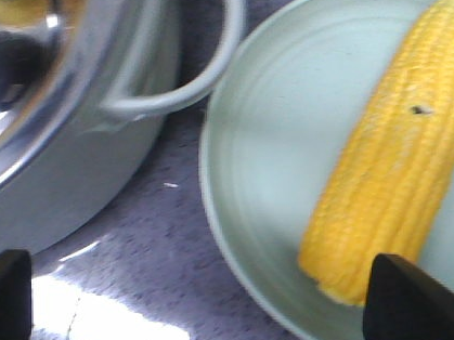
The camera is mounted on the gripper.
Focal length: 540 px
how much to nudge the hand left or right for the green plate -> About 4.7 cm right, I think.
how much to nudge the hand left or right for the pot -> About 5.8 cm left, I think.
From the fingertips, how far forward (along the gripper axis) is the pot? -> Around 5.7 cm forward.
